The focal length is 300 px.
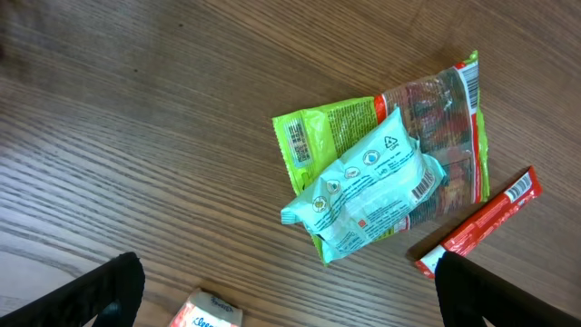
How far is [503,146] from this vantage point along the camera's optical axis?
28.5 centimetres

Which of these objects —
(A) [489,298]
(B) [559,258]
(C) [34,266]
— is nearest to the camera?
(A) [489,298]

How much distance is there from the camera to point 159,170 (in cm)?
23.4

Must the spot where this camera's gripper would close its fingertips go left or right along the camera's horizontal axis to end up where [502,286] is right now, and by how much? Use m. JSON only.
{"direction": "right", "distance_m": 0.051}

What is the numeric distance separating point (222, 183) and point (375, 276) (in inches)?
7.16

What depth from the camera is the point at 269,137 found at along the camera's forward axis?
0.795 feet

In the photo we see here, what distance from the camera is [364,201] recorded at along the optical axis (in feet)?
0.77

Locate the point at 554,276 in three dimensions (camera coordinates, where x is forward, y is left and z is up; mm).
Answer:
(347, -312, -133)

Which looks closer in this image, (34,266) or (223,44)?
(223,44)

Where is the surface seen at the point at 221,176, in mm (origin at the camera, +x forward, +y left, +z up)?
(244, 58, -10)

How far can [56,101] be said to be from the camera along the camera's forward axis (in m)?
0.21

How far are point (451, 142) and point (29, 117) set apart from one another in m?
0.32

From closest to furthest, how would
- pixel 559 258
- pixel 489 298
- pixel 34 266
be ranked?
1. pixel 489 298
2. pixel 34 266
3. pixel 559 258

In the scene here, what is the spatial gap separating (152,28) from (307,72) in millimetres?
117

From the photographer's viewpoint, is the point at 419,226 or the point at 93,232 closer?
the point at 93,232

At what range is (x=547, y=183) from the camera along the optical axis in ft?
1.01

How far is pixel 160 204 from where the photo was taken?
0.24 meters

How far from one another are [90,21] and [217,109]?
0.10 m

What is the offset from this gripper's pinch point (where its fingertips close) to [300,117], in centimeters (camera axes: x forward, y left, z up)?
(13.8, -0.8, 7.1)

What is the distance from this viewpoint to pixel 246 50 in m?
0.22

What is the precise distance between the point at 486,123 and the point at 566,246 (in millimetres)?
198

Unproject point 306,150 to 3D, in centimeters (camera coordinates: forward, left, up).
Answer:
(23.9, -1.2, 1.1)

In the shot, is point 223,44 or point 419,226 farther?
point 419,226

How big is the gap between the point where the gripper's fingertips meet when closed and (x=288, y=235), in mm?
177

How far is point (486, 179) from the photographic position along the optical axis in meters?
0.28

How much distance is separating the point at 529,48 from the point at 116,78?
347 mm

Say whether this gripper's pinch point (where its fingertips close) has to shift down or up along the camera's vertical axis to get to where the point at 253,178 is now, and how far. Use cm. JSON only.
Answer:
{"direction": "up", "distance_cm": 2.2}
